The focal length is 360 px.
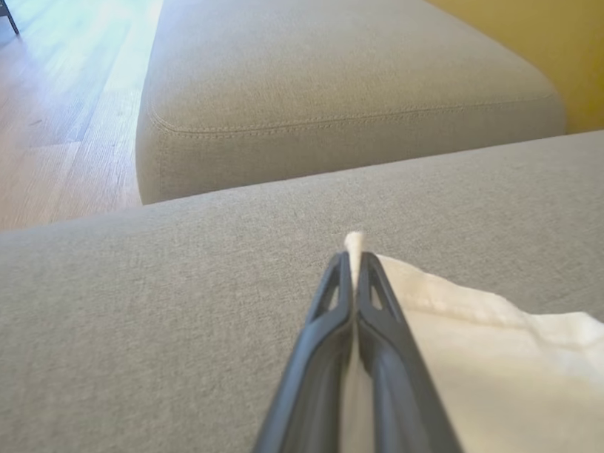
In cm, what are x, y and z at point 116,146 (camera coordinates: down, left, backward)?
(-20.6, 47.4, -100.3)

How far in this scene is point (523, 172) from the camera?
246mm

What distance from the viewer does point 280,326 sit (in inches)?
6.18

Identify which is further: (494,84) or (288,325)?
(494,84)

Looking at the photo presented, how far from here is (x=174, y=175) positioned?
396 millimetres

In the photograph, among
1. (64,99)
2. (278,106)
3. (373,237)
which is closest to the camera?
(373,237)

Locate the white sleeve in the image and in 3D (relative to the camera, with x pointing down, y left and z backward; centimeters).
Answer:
[530,378], at (5.1, -7.5, -10.9)

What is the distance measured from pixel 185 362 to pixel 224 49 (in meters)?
0.439

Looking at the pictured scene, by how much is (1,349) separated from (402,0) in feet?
2.782

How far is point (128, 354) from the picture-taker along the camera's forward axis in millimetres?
155

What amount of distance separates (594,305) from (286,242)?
0.505 feet

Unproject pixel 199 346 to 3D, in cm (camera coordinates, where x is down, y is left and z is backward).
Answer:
(4.9, 4.1, -15.4)

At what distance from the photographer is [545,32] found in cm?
50.8

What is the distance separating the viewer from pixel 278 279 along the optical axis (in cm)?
17.8

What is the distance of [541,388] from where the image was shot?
10.7 centimetres

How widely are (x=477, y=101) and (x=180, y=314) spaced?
42.1 cm

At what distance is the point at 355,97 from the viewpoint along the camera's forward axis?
0.406 metres

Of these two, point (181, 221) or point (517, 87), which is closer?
point (181, 221)
